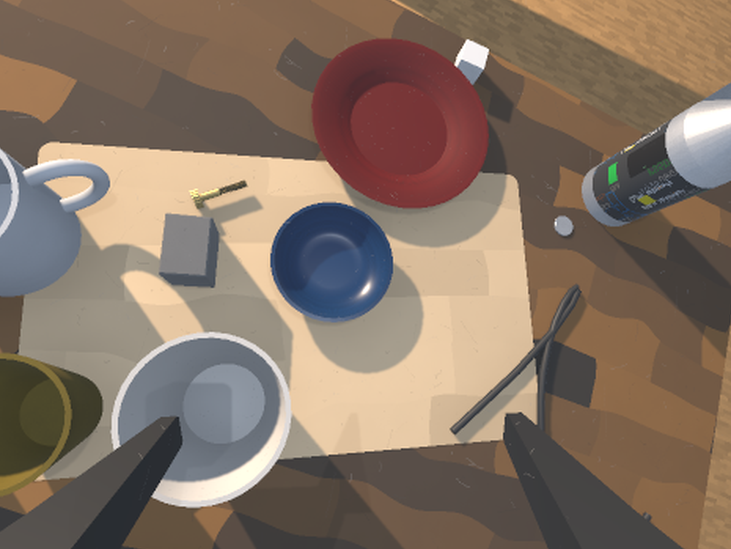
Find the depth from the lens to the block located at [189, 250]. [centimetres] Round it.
30 centimetres
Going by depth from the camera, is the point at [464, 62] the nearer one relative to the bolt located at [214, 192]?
No
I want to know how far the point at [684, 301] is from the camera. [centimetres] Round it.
42 centimetres
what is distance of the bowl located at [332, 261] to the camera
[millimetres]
355 millimetres
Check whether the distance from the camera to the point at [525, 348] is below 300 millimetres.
No
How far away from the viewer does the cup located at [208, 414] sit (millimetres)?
314 millimetres
